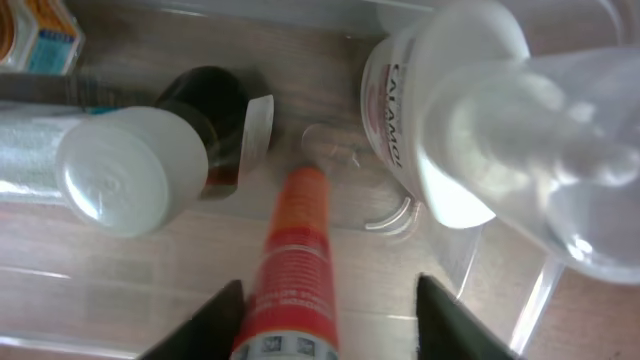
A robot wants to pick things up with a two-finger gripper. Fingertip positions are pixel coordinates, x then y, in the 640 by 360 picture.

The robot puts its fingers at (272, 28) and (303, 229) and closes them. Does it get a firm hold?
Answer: No

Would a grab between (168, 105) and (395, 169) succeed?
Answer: No

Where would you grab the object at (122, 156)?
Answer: [[159, 46], [209, 239]]

